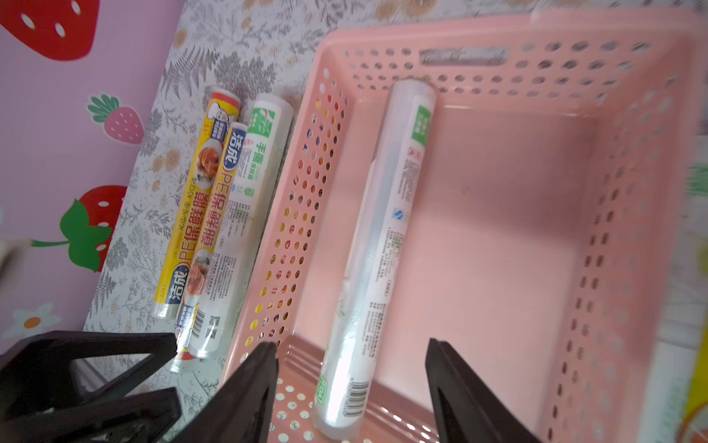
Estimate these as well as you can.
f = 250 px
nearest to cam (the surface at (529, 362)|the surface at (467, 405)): surface at (467, 405)
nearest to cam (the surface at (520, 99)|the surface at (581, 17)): surface at (581, 17)
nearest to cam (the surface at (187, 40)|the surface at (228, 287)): surface at (228, 287)
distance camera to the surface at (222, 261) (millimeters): 296
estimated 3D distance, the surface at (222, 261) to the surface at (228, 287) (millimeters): 30
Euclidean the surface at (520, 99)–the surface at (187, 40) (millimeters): 584
